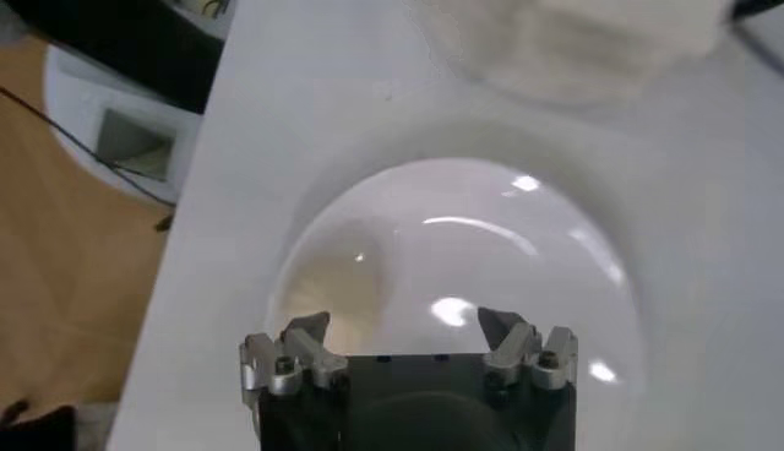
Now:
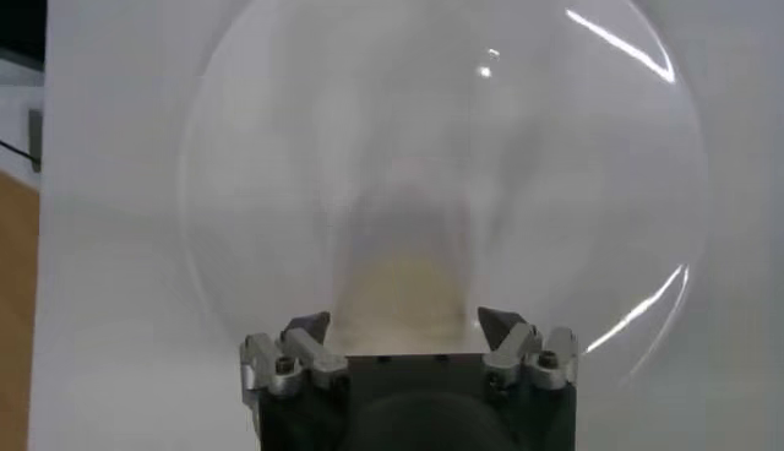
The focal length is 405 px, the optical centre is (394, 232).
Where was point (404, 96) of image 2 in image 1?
[442, 271]
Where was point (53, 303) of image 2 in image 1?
[146, 358]
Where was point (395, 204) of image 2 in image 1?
[415, 348]
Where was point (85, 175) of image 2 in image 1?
[192, 268]
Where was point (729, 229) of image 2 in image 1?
[653, 426]
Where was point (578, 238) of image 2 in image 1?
hidden
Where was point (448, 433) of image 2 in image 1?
on the gripper
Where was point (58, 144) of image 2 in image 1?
[179, 239]
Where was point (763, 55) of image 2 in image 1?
[706, 304]
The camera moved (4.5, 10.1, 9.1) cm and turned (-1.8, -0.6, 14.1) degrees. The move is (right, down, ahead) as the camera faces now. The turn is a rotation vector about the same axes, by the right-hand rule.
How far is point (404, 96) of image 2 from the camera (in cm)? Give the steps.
Match in image 1: (442, 271)
Lens distortion: small
Without the rotation = (442, 271) rotated by (1.8, 0.6, -14.1) degrees = (453, 245)
Disparity in y = 245 − 96 = 149 px
Pixels from centre = 245 − 232 = 13 px
Depth = (focal length × move down − pixels from centre × move ahead) / disparity = (405 × 10.1 − 13 × 9.1) / 149 = (4090.5 − 118.3) / 149 = 3972.2 / 149 = 26.7 cm
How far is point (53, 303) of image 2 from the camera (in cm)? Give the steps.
Match in image 1: (146, 358)
Lens distortion: small
Without the rotation = (146, 358) rotated by (1.8, 0.6, -14.1) degrees = (190, 398)
Disparity in x = 190 − 53 = 137 px
Pixels from centre = 190 − 394 = -204 px
Depth = (focal length × move right − pixels from centre × move ahead) / disparity = (405 × 4.5 − (-204) × 9.1) / 137 = (1822.5 − (-1856.4)) / 137 = 3678.9 / 137 = 26.9 cm
